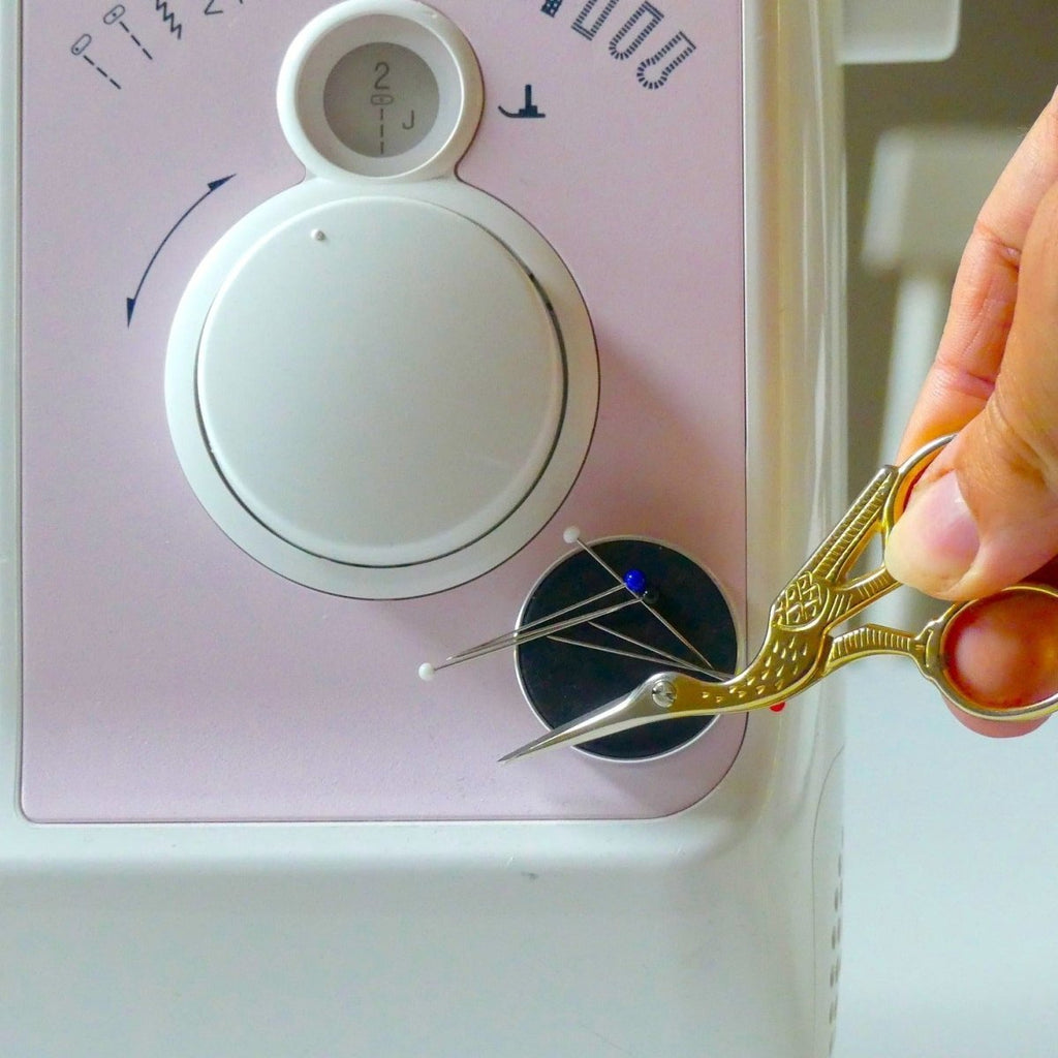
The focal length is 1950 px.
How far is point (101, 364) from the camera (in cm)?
32.8
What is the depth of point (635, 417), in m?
0.324
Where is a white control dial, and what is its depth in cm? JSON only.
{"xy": [381, 381], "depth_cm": 30.4}
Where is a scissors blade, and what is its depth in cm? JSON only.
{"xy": [610, 716], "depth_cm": 30.1}
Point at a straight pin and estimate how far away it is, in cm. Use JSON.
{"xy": [523, 638], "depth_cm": 31.6}
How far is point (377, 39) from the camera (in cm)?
32.4
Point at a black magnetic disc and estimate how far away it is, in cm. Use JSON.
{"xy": [627, 630], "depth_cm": 32.1}
